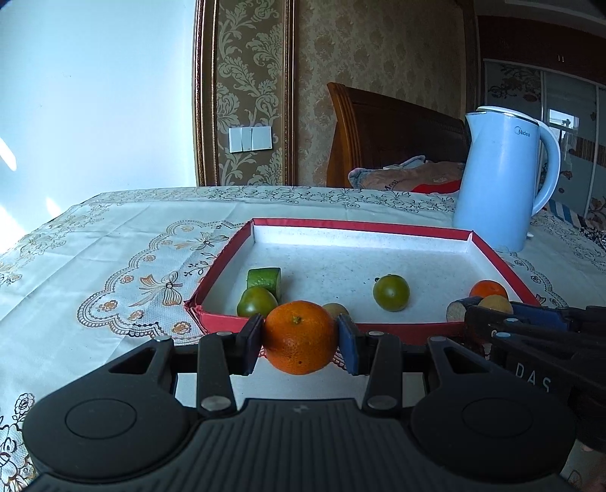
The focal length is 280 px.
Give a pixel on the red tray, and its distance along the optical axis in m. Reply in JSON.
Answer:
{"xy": [417, 327], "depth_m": 0.193}

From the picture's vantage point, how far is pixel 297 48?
96.3cm

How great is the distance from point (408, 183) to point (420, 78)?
1.157 m

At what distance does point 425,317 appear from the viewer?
0.244 metres

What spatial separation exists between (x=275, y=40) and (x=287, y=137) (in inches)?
16.17

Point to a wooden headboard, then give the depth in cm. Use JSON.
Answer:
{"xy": [390, 136], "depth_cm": 138.3}

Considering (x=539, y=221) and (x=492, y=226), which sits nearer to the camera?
(x=492, y=226)

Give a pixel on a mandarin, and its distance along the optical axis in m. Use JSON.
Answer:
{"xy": [300, 337], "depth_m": 0.133}

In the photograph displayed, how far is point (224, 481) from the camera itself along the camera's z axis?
0.036 metres

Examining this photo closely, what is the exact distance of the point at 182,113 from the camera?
795mm

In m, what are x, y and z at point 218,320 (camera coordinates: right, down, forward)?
(-0.061, 0.051, 0.202)

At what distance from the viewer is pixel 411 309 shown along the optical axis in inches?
10.06

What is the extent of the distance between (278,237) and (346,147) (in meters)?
0.960

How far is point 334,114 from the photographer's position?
1.237 metres

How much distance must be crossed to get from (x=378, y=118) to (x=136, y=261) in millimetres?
1343

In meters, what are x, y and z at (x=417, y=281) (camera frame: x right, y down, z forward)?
(0.131, 0.034, 0.298)

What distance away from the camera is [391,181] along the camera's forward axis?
1083 millimetres

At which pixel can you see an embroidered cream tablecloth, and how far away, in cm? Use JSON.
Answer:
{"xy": [114, 257], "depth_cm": 33.7}

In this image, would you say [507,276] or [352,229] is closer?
[507,276]

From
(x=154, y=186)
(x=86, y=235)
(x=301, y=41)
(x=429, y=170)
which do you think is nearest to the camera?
(x=86, y=235)

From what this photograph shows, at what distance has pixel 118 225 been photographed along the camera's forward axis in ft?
1.465
